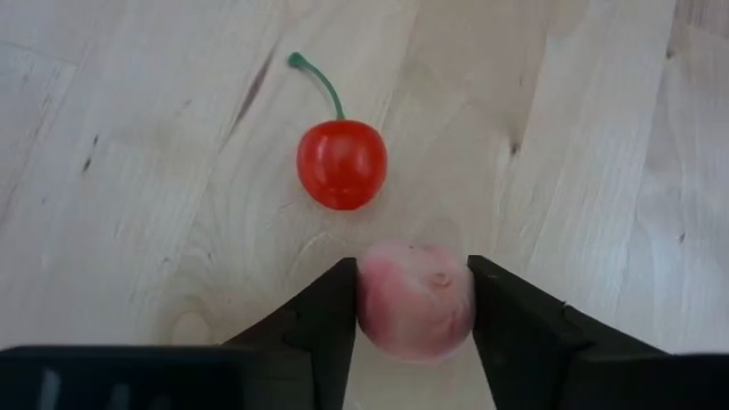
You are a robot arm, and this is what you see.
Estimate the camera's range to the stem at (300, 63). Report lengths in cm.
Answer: Around 11.9 centimeters.
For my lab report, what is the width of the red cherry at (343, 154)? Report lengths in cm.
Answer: Around 2.5 centimeters.
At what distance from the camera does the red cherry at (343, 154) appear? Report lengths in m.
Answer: Around 0.100 meters.
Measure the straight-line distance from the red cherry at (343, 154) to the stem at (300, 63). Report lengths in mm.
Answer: Around 41 millimeters.
